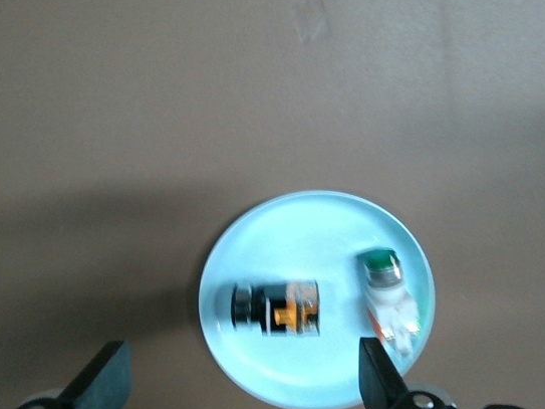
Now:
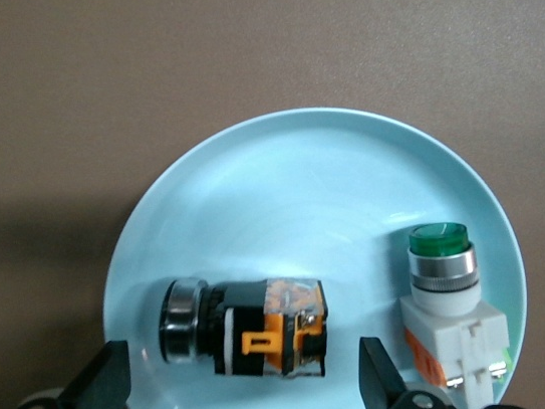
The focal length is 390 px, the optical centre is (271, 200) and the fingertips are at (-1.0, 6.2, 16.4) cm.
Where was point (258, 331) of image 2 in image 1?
[283, 313]
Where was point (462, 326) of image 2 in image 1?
[392, 308]
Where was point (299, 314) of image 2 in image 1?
[305, 303]
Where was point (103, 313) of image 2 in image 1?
[198, 301]
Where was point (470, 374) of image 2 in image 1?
[398, 333]
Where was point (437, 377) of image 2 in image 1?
[381, 335]
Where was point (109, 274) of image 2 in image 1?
[201, 283]
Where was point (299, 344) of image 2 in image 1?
[305, 319]
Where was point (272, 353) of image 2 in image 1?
[291, 324]
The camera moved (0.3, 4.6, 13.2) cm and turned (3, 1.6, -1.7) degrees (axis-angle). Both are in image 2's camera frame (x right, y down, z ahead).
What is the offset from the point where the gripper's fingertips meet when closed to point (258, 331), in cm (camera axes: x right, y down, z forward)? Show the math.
In image 1: (283, 313)
Lens distortion: small, but the shift is too small to rely on once the turn is undone
Estimated depth ≈ 15.1 cm
Right of the camera = (x - centre x) × depth / focal length = (258 - 271) × 15.1 / 390 = -0.5 cm
Down from the camera = (y - centre y) × depth / focal length = (331 - 200) × 15.1 / 390 = 5.1 cm
From the fingertips = (right, down, depth) - fingertips = (-0.5, 5.1, 15.1) - (-1.0, 6.2, 16.4) = (0.5, -1.1, -1.3) cm
Between the fingers? maybe
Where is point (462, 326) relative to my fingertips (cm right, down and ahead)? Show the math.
In image 1: (392, 308)
Lens distortion: small
With the camera's turn undone = (392, 308) rotated by (-3, -1.6, 1.7) degrees = (378, 333)
Shift in x = 378 - 462 = -84 px
Pixels from centre = 378 - 271 = 107 px
Depth = (focal length × move right - pixels from centre × move ahead) / shift = (390 × 0.3 - 107 × 13.2) / (-84) = (117 - 1412.4) / (-84) = -1295.4 / (-84) = 15.4 cm
Right of the camera = (x - centre x) × depth / focal length = (462 - 271) × 15.4 / 390 = 7.5 cm
Down from the camera = (y - centre y) × depth / focal length = (326 - 200) × 15.4 / 390 = 5.0 cm
From the fingertips = (right, down, depth) - fingertips = (7.5, 5.0, 15.4) - (-1.0, 6.2, 16.4) = (8.5, -1.2, -1.0) cm
Between the fingers? no
